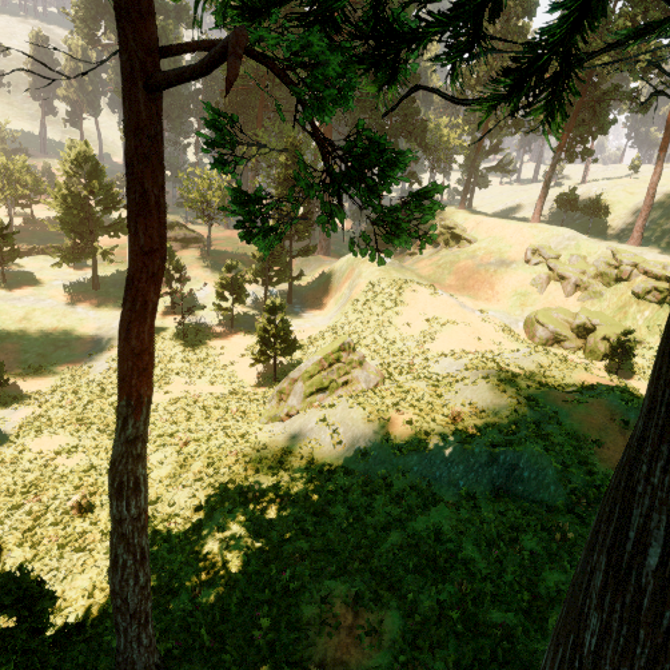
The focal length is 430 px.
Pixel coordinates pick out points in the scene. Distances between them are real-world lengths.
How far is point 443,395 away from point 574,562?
9.41m

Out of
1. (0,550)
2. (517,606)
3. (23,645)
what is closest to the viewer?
(23,645)

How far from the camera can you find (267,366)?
3314cm

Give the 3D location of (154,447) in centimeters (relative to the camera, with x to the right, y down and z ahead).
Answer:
(-844, 526, 2147)

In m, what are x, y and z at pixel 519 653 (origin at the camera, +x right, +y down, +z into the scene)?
(4.34, 7.34, 10.06)

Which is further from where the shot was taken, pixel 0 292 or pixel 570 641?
pixel 0 292

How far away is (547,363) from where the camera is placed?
23.3 metres

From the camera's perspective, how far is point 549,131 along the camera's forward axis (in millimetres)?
50461

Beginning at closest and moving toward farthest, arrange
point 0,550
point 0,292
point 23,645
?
point 23,645, point 0,550, point 0,292

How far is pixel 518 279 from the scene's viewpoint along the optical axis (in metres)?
38.8

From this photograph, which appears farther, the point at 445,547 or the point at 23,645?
the point at 445,547

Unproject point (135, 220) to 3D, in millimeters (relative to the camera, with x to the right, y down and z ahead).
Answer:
(-2954, -1735, 6580)

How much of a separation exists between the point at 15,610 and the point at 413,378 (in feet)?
58.4

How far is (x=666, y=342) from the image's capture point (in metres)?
4.97

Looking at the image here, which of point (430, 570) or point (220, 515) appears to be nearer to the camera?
point (430, 570)

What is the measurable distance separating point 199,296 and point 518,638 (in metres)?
39.3

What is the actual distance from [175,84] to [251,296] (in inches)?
1627

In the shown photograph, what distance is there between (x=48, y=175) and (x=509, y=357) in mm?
86447

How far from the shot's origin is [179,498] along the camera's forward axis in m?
17.5

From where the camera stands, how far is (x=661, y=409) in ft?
16.6

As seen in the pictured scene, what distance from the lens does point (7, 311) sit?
38957 millimetres

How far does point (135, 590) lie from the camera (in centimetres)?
942

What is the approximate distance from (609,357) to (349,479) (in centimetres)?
2204
